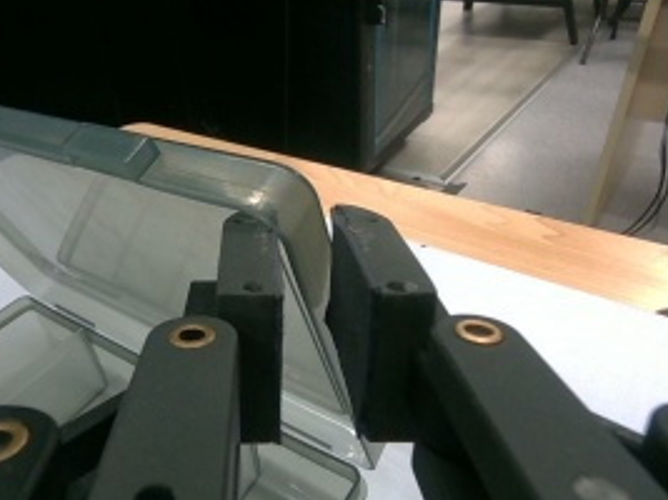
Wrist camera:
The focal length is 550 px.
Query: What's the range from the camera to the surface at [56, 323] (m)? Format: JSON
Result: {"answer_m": 0.256}
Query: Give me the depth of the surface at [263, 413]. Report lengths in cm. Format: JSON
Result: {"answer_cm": 8.1}
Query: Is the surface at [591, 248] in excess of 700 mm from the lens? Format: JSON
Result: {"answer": false}
